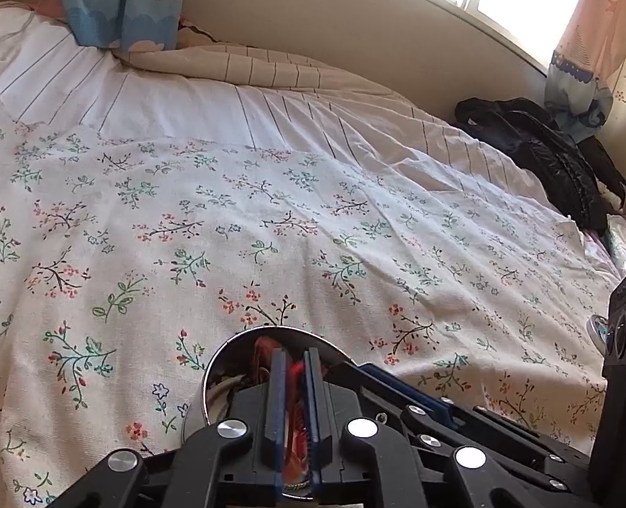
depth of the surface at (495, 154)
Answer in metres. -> 0.784 m
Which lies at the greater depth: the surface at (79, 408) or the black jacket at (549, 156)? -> the black jacket at (549, 156)
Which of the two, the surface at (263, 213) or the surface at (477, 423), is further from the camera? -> the surface at (263, 213)
